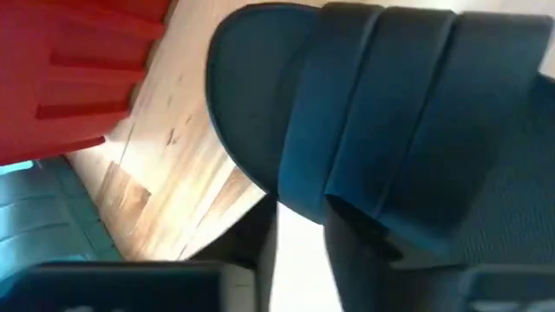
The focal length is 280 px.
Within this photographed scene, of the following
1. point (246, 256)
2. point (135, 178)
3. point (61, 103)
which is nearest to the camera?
point (246, 256)

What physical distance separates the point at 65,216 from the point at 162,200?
0.257 feet

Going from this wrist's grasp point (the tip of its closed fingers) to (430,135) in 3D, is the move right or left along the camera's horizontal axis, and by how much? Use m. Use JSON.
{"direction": "right", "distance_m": 0.035}

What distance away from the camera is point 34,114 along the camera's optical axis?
0.137 meters

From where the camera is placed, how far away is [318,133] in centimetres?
10.0

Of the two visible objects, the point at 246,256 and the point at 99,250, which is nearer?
the point at 246,256

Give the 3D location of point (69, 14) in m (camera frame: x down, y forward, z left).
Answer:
(-0.061, 0.116, 0.088)

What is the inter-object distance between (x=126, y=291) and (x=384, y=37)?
90mm

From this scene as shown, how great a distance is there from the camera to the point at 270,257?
0.244ft

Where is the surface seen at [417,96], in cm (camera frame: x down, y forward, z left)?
(-1.9, 8.4, -4.1)

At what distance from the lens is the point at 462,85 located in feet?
0.256

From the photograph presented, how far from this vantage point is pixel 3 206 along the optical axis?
197mm

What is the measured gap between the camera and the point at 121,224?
22.9 centimetres

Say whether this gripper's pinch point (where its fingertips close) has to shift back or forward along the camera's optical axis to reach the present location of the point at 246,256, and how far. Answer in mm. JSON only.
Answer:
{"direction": "back", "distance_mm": 50}

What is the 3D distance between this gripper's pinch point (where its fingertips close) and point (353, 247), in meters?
0.037

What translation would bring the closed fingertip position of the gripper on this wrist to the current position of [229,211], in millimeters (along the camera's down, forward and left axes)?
(17, 84, 45)

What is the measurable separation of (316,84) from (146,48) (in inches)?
5.27

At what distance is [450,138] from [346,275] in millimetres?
50

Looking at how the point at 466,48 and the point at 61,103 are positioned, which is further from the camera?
the point at 61,103

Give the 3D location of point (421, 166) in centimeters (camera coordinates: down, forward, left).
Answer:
(0.3, 8.7, -4.4)

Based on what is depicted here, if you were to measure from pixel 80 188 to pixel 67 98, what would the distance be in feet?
0.375

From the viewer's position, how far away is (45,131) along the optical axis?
15.0 centimetres

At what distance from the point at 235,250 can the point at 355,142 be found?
2.15 inches

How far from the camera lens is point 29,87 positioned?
12.5 centimetres

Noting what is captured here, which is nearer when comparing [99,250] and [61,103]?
[61,103]

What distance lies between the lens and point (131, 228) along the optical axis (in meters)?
0.227

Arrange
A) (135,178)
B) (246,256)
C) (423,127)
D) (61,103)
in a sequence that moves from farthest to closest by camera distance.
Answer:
(135,178) → (61,103) → (423,127) → (246,256)
